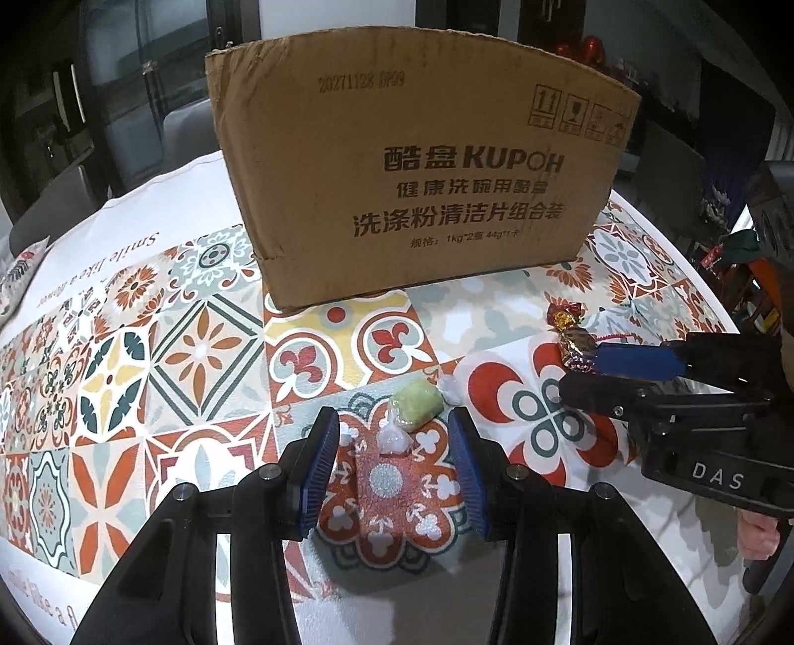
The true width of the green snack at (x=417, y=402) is 1.0 in.
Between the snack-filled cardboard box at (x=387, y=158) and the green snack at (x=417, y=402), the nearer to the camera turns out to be the snack-filled cardboard box.
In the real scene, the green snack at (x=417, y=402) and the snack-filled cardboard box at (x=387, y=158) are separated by 4.4 in, point to point.
